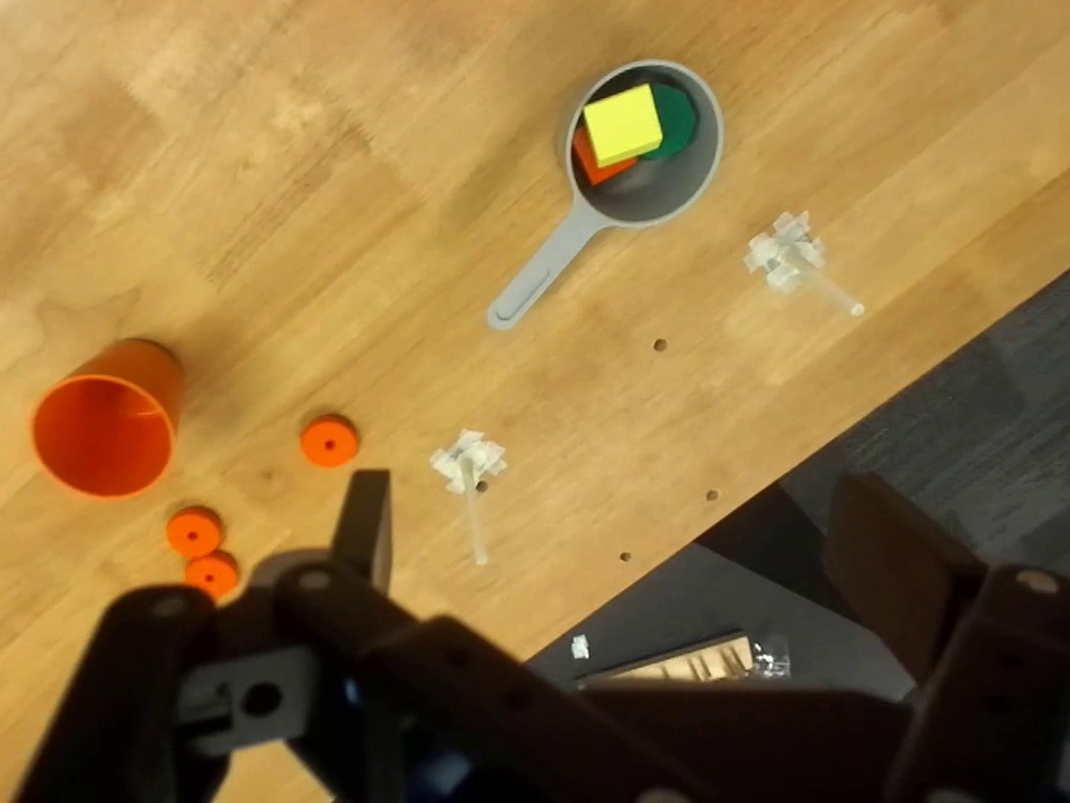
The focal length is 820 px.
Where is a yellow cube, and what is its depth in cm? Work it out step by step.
Position in the image: (623, 124)
Opposite edges: (589, 137), (657, 114)
Span in the image = √((657 − 589)² + (137 − 114)²) = 72 px
Actual span ≈ 3.6 cm
Distance = focal length × actual span / span in the image = 820 × 3.6 / 72 = 41.0 cm
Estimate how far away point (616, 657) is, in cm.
102.3
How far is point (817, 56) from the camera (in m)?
0.48
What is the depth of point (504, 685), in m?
0.09
